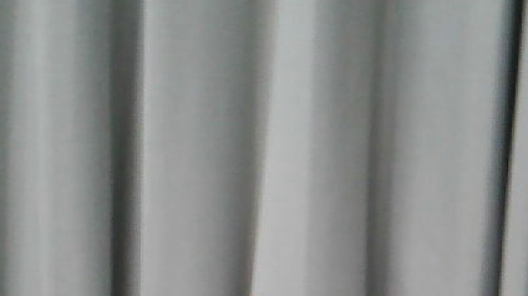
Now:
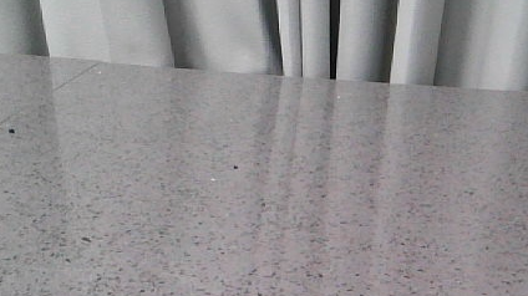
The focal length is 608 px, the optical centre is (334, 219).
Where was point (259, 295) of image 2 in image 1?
out of view
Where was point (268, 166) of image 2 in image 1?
out of view
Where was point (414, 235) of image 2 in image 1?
out of view
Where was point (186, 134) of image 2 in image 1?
out of view
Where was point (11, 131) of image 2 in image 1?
out of view
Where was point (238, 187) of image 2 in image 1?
out of view
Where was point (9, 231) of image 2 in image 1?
out of view
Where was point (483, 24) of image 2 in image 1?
out of view
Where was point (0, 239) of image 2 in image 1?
out of view
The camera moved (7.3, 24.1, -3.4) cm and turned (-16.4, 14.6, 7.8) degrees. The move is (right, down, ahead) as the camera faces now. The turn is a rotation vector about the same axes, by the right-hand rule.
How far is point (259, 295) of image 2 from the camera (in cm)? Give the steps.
In image 1: out of view, so can't triangulate
Depth by eye ≈ 27.6 cm
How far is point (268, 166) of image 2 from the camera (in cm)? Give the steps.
In image 1: out of view, so can't triangulate
Depth by eye ≈ 41.5 cm
